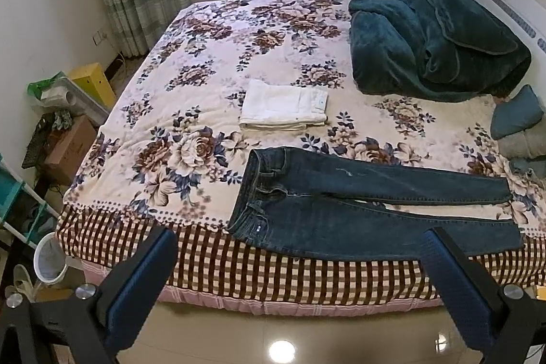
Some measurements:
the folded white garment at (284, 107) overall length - 0.29 meters
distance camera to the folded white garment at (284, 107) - 0.96 meters
